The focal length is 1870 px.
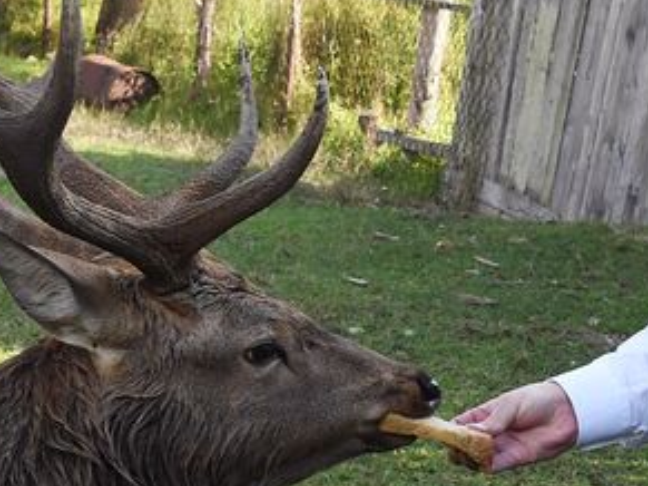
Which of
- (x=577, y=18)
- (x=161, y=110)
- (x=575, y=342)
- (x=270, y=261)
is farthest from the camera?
(x=161, y=110)

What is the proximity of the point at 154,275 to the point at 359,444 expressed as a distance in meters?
0.63

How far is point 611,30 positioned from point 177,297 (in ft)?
30.4

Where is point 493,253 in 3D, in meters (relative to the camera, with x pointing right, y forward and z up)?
(1.08, 11.94, -0.07)

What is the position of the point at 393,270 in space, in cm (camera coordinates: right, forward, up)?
(42, 1133, -17)

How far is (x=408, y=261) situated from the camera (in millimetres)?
11645

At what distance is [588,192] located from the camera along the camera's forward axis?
13493mm

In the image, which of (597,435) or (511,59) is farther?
(511,59)

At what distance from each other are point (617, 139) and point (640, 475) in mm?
5833

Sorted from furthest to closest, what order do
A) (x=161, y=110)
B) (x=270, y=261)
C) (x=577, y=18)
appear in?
(x=161, y=110)
(x=577, y=18)
(x=270, y=261)

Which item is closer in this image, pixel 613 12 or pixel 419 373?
pixel 419 373

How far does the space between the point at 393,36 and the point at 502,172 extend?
569 cm

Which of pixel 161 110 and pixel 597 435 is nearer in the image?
pixel 597 435

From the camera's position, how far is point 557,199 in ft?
46.3

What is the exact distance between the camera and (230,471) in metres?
4.37

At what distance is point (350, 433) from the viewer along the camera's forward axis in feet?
14.4

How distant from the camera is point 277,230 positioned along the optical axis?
12.6 meters

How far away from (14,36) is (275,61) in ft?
21.3

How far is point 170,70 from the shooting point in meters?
22.6

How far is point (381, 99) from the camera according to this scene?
2059 cm

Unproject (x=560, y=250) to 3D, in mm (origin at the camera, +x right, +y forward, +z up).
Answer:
(1498, 11807, -51)

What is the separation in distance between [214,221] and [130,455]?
566 mm

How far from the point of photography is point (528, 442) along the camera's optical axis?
3922mm
